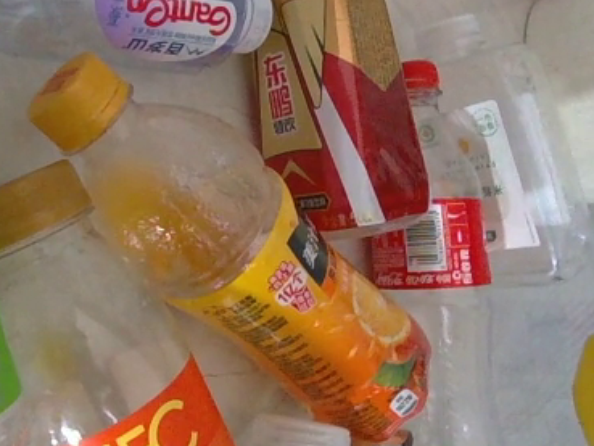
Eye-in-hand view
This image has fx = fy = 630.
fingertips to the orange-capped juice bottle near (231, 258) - 12.4 cm
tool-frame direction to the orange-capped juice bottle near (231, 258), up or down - down
